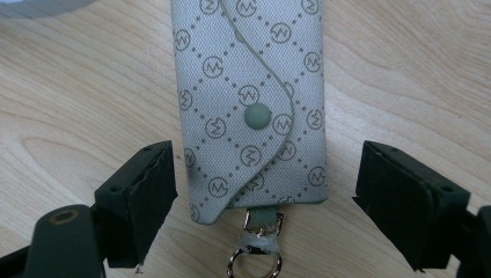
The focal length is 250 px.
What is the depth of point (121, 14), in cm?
12.3
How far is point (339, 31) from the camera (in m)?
0.122
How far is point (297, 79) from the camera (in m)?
0.105
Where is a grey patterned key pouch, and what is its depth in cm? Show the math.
Pixel: (251, 104)
Endpoints: (180, 112), (323, 108)
Apparent size = sqrt((323 - 180)^2 + (112 - 108)^2) = 143 px
Physical size: about 6.1 cm
Distance = focal length * physical size / apparent size = 250 * 6.1 / 143 = 10.7 cm
